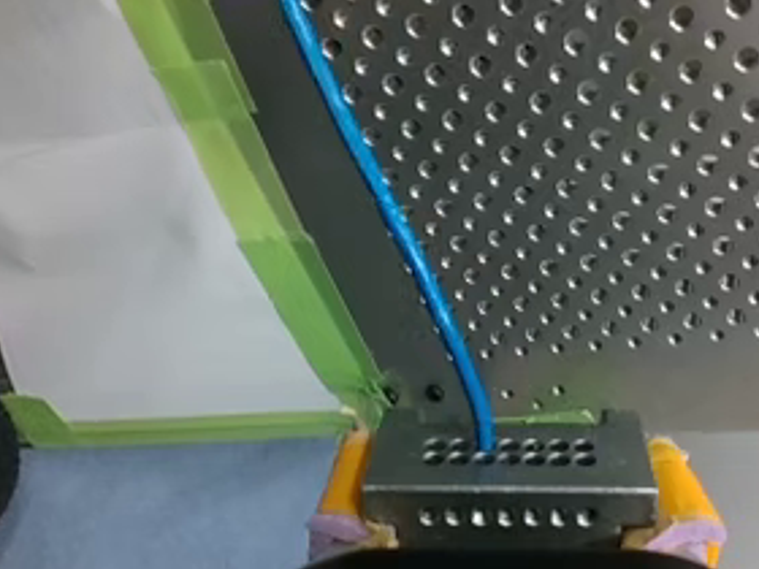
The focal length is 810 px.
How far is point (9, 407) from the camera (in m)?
0.605
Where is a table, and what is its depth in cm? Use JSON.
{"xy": [738, 199], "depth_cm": 34.0}
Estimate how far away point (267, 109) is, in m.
0.367
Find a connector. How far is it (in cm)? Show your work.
Location: (510, 475)
Edges: (364, 478), (654, 478)
Size in pixels = 654 - 364 = 290 px
Actual size ~ 4.0 cm
Distance from the camera = focal length * actual size / size in pixels = 810 * 4.0 / 290 = 11.2 cm
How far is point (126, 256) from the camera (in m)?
0.461
